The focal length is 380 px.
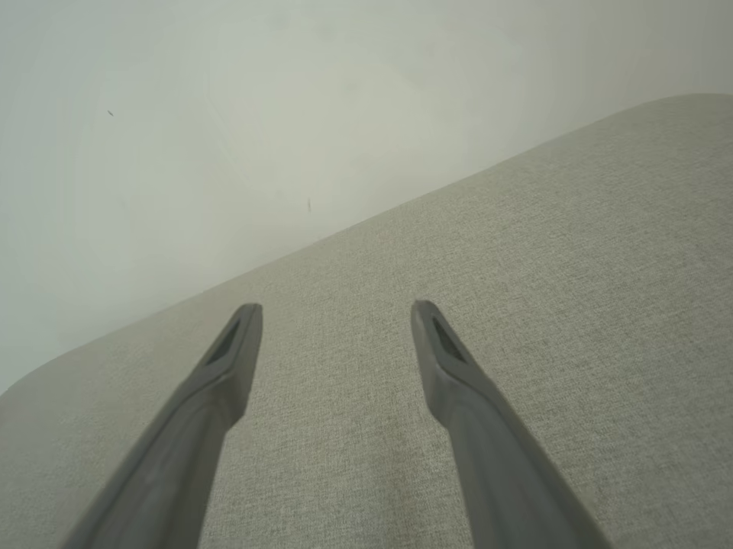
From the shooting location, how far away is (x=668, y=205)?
244mm

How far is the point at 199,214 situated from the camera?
59.0cm

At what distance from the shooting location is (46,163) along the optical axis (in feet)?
1.791

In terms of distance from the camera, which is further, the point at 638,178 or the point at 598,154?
the point at 598,154

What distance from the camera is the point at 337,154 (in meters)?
0.553

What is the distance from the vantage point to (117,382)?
0.352 meters

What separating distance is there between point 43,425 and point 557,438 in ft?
1.533

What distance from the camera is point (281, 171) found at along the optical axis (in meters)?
0.562

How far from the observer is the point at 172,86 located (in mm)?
505

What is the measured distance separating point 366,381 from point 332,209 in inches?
16.14

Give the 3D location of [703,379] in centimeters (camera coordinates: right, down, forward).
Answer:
(14.5, 4.5, 15.4)

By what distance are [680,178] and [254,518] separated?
351mm

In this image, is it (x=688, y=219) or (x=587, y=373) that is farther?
(x=688, y=219)

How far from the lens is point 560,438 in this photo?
0.158 meters

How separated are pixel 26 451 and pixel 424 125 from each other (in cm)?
60.2

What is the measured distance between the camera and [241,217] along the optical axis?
0.595 metres

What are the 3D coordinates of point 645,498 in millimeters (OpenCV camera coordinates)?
(105, 84, 131)

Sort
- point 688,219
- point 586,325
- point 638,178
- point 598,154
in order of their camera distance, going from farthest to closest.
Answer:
point 598,154
point 638,178
point 688,219
point 586,325

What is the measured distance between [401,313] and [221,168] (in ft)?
1.400

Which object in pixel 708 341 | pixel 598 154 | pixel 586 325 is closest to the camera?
pixel 708 341

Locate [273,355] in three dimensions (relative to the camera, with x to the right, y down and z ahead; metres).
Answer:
(-0.071, 0.063, 0.280)

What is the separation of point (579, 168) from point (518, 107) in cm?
24.5

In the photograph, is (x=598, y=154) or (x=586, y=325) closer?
(x=586, y=325)
